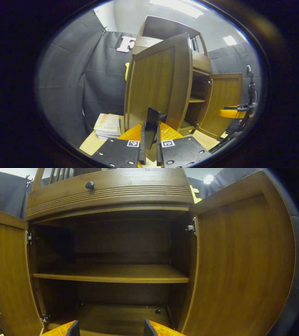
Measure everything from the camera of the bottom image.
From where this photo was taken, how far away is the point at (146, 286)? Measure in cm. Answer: About 74.3 centimeters
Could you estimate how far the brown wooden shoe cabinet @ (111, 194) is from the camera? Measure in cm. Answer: About 31.8 centimeters
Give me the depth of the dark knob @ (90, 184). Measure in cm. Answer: About 30.0 centimeters
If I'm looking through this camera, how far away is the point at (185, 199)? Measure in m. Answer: About 0.326 meters
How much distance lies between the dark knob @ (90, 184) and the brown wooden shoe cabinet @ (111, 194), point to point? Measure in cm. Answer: About 6.9 centimeters
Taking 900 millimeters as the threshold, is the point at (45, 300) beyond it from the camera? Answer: No
